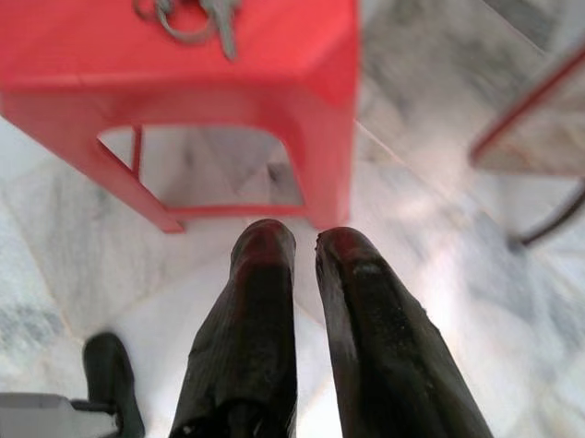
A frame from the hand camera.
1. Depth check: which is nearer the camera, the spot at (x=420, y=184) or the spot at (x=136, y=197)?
When the spot at (x=420, y=184) and the spot at (x=136, y=197) are compared by distance to the camera, the closer is the spot at (x=136, y=197).
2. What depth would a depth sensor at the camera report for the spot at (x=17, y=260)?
From the lens, the spot at (x=17, y=260) is about 67.1cm away.
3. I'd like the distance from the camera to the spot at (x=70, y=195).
The spot at (x=70, y=195) is at a depth of 68.1cm.
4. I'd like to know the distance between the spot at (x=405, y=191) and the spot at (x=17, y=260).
In the real scene, the spot at (x=405, y=191) and the spot at (x=17, y=260) are separated by 70.6cm, point to point.
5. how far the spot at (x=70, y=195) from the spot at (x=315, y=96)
Measured point to point, the spot at (x=70, y=195) and the spot at (x=315, y=96) are 61.5cm apart.
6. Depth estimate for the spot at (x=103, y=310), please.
From the lens, the spot at (x=103, y=310) is about 65.1cm away.
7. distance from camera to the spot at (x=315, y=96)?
Judging by eye, the spot at (x=315, y=96) is 23.4cm from the camera.
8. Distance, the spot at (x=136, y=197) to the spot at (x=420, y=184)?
The real-world distance between the spot at (x=136, y=197) and the spot at (x=420, y=184) is approximately 46.7cm.
